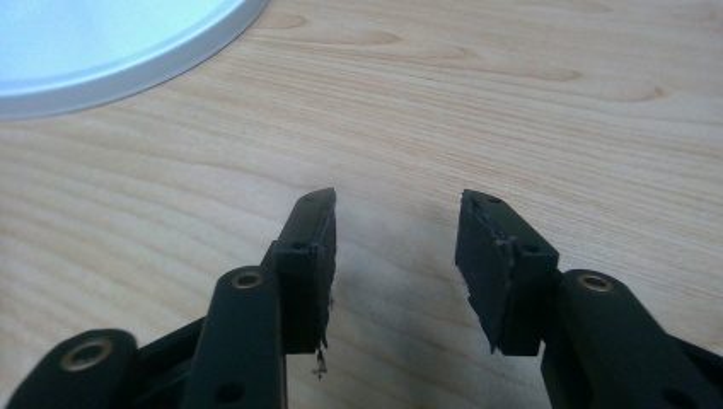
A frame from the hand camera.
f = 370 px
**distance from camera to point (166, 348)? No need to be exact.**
The depth is 6 centimeters.

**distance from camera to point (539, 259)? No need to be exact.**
The depth is 7 centimeters.

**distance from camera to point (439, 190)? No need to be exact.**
The depth is 13 centimeters.

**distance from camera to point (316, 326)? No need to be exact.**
The depth is 8 centimeters.

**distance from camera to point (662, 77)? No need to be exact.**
The depth is 16 centimeters.

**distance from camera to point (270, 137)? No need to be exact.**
The depth is 15 centimeters.

